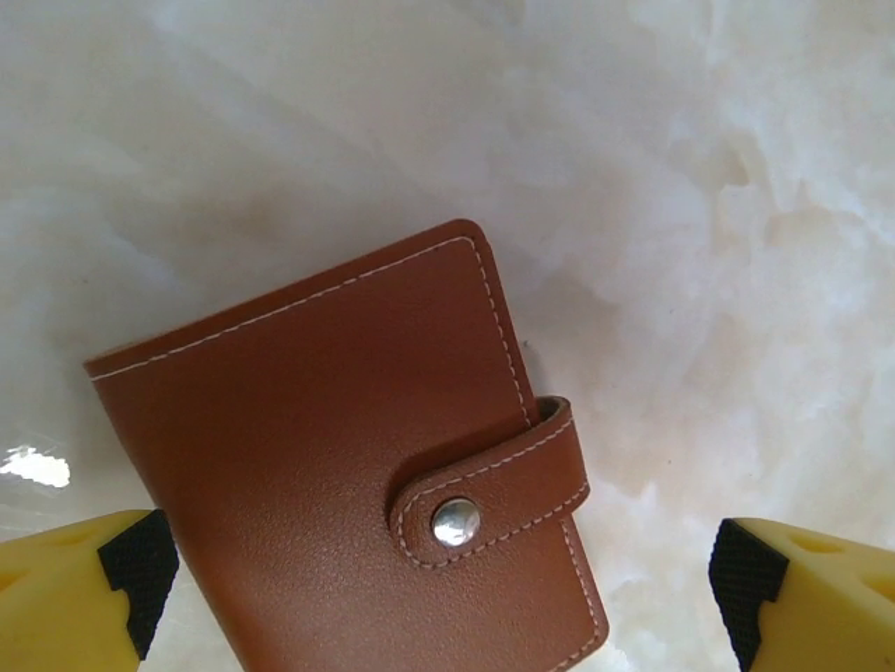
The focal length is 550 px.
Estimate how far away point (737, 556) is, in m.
0.087
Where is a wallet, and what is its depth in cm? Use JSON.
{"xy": [350, 454], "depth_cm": 9.9}
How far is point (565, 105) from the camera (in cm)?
11.9
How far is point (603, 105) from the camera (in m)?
0.121
